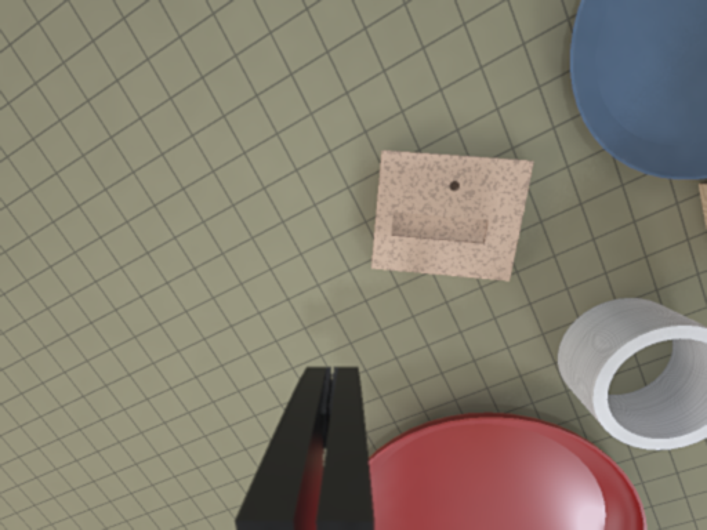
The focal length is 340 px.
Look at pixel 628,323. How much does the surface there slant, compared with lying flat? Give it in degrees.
~90°
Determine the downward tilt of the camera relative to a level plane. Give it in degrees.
~74°
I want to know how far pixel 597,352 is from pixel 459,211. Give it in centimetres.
~13 cm
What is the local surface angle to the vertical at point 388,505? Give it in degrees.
~90°
